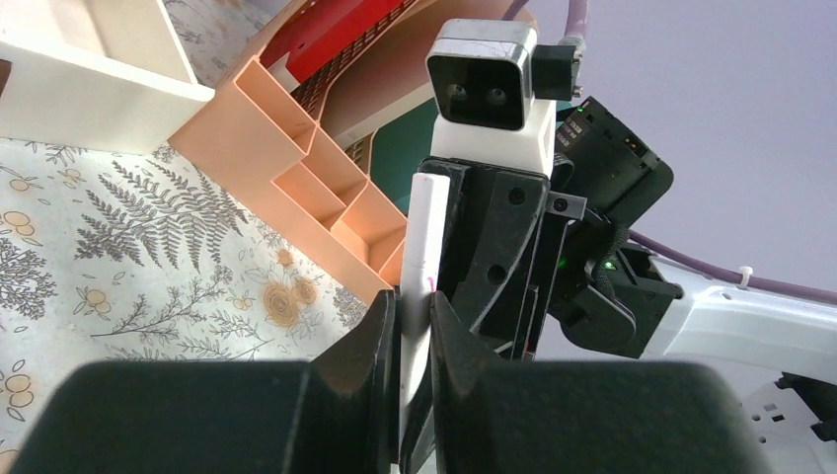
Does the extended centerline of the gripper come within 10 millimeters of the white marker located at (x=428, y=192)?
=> nope
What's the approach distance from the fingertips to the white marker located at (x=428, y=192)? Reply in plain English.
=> It's 18 millimeters.
